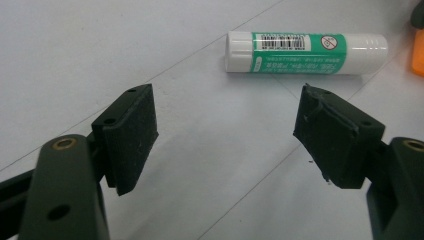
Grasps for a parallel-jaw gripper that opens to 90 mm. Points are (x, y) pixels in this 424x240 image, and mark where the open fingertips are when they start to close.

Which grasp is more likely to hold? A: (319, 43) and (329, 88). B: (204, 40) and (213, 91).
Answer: A

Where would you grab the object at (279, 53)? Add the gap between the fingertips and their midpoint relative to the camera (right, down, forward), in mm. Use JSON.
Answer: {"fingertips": [[284, 30], [295, 104]], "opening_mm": 60, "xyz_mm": [52, -38, 145]}

